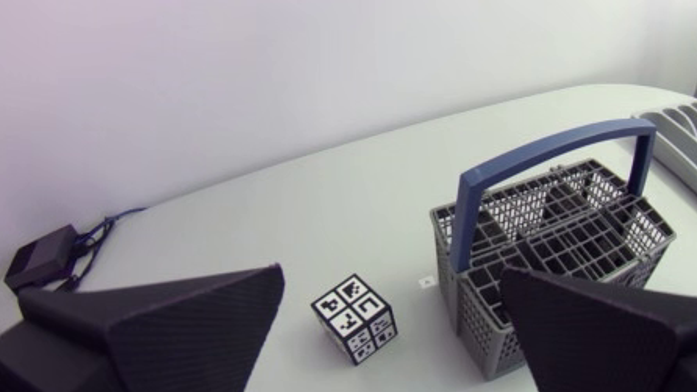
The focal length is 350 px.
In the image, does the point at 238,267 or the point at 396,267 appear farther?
the point at 238,267

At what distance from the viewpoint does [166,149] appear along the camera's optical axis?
0.639 meters

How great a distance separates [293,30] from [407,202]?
354 mm

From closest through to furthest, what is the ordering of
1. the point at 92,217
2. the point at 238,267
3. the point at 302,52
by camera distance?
the point at 238,267 < the point at 302,52 < the point at 92,217

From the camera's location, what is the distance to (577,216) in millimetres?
284

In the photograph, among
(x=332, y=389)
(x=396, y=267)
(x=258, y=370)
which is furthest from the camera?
(x=396, y=267)

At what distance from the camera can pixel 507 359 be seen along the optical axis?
0.271 meters

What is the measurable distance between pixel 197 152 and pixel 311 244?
1.081 feet

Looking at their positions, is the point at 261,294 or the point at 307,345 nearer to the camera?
the point at 261,294

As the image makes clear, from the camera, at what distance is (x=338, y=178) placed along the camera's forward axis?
62.0cm

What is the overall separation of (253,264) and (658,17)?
126.1cm

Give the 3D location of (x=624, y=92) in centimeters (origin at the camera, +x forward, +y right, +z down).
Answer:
(67.0, 69.1, -26.2)

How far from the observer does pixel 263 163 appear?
707mm

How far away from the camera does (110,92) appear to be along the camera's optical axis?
1.772ft

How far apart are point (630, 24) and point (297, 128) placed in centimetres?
94.2

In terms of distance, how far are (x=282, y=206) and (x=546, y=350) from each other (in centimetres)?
54.0

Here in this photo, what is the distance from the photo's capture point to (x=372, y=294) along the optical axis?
347 millimetres

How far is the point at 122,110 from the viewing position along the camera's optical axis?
567mm

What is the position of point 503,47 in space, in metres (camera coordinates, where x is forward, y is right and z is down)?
(0.664, 0.329, -0.323)

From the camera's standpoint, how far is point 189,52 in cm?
54.5

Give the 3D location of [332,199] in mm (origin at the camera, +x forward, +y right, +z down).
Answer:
(579, -27, 5)

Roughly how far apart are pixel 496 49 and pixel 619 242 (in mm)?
551

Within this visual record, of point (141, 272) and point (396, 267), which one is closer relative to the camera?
point (396, 267)
